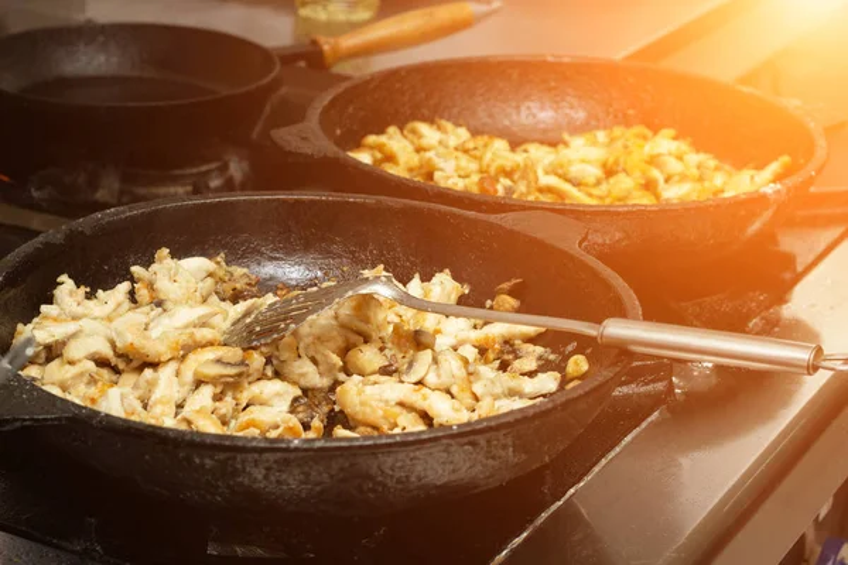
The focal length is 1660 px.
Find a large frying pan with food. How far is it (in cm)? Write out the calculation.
Position in the image: (574, 112)
Opposite edges: (281, 129), (820, 167)
Size in the image = sqrt((820 - 281)^2 + (167 - 129)^2) = 540 px
Actual size ≈ 37.9 cm
Distance = focal length * actual size / size in the image = 1660 * 37.9 / 540 = 116.5 cm
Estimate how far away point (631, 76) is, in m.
1.199
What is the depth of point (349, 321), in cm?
84.4
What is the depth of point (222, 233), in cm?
91.2
